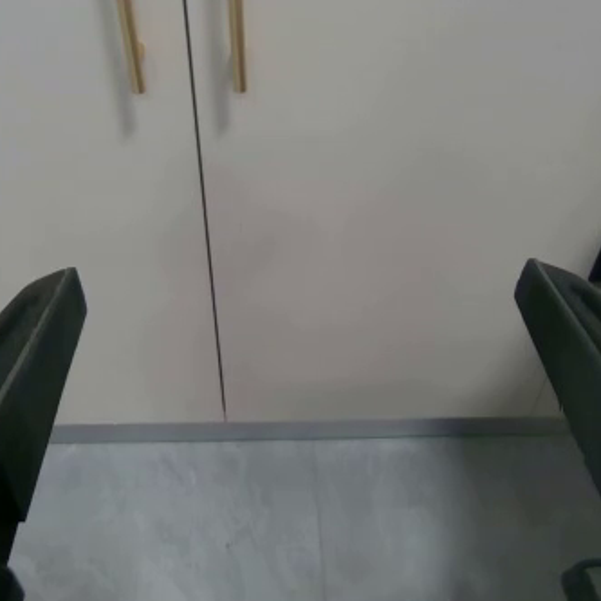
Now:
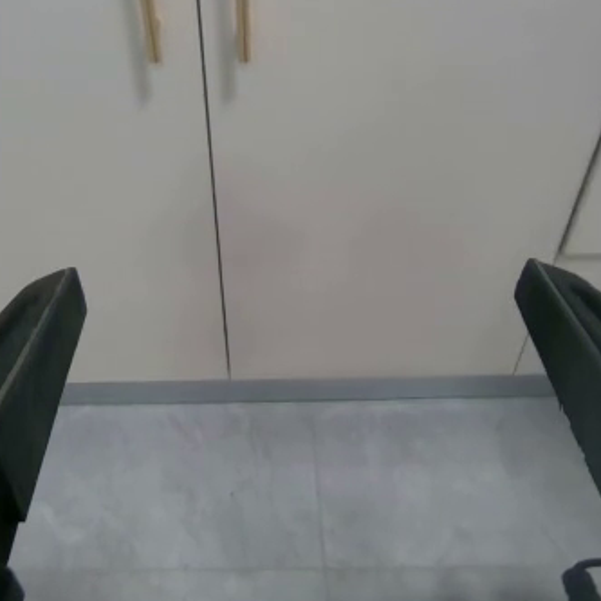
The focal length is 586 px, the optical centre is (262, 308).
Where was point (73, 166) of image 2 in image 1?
[50, 203]
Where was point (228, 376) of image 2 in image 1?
[223, 418]
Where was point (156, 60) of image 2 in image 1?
[140, 89]
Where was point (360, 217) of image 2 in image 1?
[368, 256]
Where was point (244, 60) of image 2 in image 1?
[240, 90]
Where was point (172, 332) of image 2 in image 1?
[163, 375]
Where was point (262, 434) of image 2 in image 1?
[261, 476]
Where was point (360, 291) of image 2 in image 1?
[367, 332]
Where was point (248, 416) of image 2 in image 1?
[245, 456]
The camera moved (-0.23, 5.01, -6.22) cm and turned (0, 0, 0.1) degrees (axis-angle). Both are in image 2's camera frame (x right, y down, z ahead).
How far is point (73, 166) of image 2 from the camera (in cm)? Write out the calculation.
Match in image 1: (50, 203)
Lens distortion: small
Corrected for the turn = (50, 203) rotated by (0, 0, -0.1) degrees = (50, 203)
Disparity in y = 203 − 166 = 37 px
Pixels from centre = 203 − 308 = -105 px
Depth = (focal length × move down − pixels from centre × move ahead) / disparity = (586 × 5.01 − (-105) × (-6.22)) / 37 = (2935.86 − 653.1) / 37 = 2282.76 / 37 = 61.7 cm
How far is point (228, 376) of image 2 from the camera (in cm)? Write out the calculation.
Match in image 1: (223, 418)
Lens distortion: small
Corrected for the turn = (223, 418) rotated by (0, 0, -0.1) degrees = (223, 418)
Disparity in y = 418 − 376 = 42 px
Pixels from centre = 418 − 308 = 110 px
Depth = (focal length × move down − pixels from centre × move ahead) / disparity = (586 × 5.01 − 110 × (-6.22)) / 42 = (2935.86 − (-684.2)) / 42 = 3620.06 / 42 = 86.2 cm
